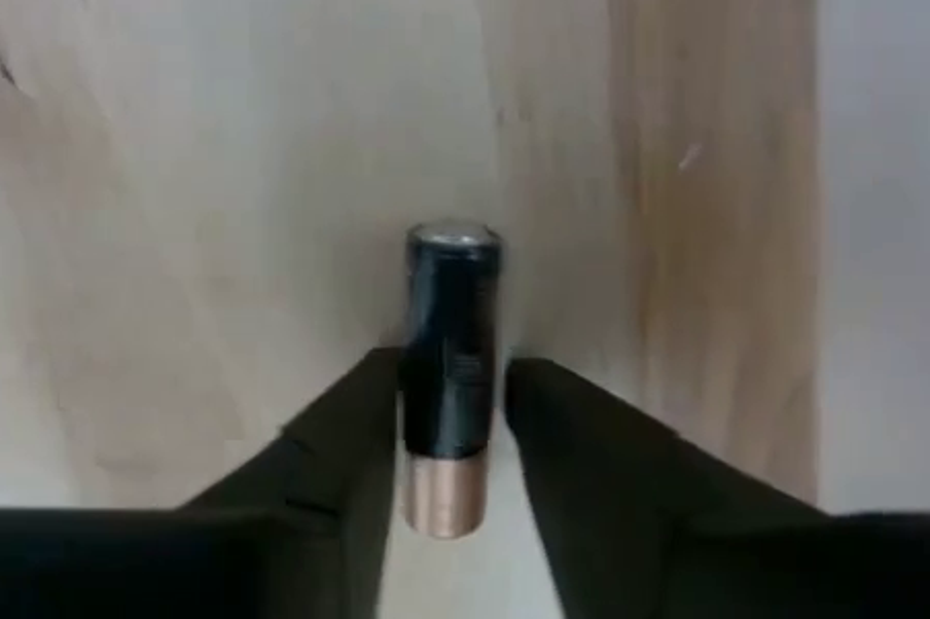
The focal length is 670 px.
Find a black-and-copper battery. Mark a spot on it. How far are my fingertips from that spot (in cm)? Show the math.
Where the fingertips would meet: at (457, 374), depth ≈ 11.0 cm
Black-and-copper battery: at (455, 247), depth ≈ 9.4 cm
Ahead = object depth - fingertip depth = 9.4 - 11.0 = -1.6 cm
Right of the fingertips ≈ -0.2 cm
Down from the fingertips ≈ -2.0 cm
Total distance = √(ahead² + right² + down²) = √((-1.6)² + (-0.2)² + (-2.0)²) = 2.6 cm
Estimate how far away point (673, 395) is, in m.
0.104
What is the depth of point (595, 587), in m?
0.071
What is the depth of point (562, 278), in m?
0.099
